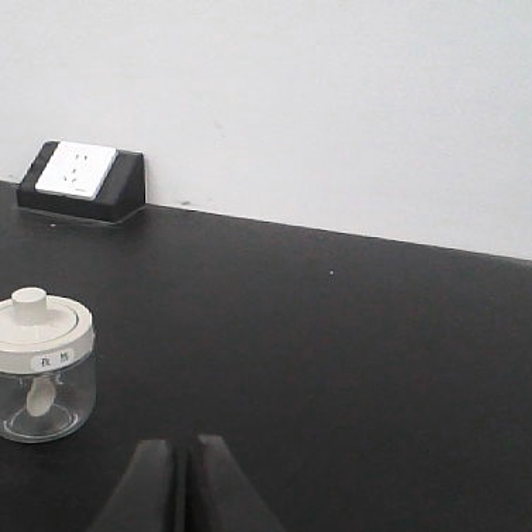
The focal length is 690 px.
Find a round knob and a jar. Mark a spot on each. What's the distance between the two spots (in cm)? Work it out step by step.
Round knob: pixel (28, 302), depth ≈ 44.5 cm
Jar: pixel (31, 339), depth ≈ 44.0 cm
Difference across the image ≈ 2.4 cm
Depth difference = 44.5 − 44.0 = 0.5 cm
Straight-line distance = √(difference across the image² + depth difference²) = √(2.4² + 0.5²) = 2.5 cm
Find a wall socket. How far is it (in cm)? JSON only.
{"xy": [75, 172], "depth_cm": 89.1}
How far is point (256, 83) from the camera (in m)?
0.812
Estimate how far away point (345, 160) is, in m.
0.809
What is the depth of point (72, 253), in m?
0.774
